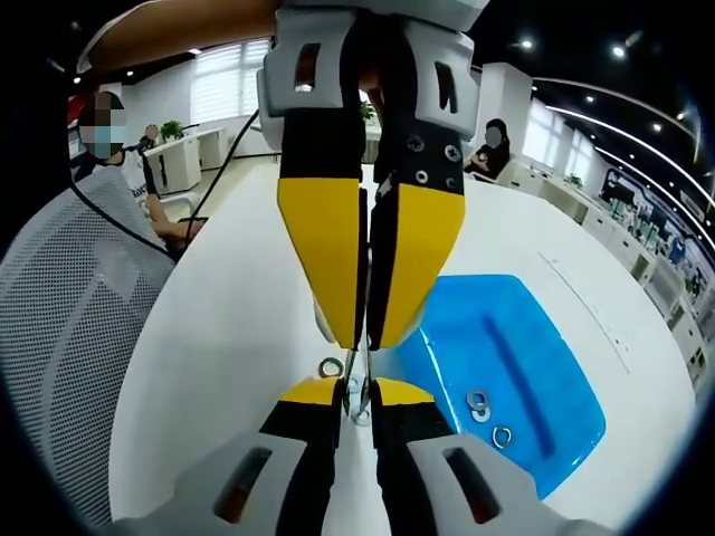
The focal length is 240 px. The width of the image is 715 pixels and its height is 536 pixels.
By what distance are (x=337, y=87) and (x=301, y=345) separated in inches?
6.53

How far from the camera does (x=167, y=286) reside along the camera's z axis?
0.19m

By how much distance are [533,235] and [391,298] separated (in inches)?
20.35

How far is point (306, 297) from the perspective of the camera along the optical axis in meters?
0.21

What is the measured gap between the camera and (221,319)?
0.18 m

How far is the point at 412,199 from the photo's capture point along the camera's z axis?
58 mm

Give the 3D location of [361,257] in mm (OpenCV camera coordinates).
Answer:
(0, -4, 60)

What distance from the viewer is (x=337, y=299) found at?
0.06 meters

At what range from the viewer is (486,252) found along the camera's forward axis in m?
0.32

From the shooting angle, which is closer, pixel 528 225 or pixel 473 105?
pixel 473 105

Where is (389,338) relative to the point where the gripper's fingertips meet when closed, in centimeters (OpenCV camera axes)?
(0.4, -4.3, -5.9)

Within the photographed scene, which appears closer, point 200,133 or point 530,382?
point 530,382

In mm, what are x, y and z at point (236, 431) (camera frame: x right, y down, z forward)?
(-78, 100, 109)

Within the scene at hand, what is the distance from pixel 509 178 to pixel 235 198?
4.23 metres

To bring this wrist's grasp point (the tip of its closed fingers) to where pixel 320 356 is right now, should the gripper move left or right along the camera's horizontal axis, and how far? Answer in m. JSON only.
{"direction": "left", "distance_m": 0.034}

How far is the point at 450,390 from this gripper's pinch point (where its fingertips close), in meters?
0.07

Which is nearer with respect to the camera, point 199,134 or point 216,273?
point 216,273

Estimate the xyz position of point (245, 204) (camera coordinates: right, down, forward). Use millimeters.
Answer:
(-198, -118, 361)

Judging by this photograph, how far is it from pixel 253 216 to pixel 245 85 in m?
4.55

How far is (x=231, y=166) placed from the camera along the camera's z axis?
335.1 cm

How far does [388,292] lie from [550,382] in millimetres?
173

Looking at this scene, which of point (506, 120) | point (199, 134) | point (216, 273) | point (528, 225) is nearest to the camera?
point (216, 273)

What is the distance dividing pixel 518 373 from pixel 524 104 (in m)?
4.89

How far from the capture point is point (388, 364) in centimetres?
16.7

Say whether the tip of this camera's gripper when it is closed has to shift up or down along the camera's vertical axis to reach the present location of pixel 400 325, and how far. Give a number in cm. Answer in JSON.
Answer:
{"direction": "up", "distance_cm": 4.7}

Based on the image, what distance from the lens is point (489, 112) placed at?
2.90 m

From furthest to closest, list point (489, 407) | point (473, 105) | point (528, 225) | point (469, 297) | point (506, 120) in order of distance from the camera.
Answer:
point (506, 120)
point (528, 225)
point (469, 297)
point (489, 407)
point (473, 105)
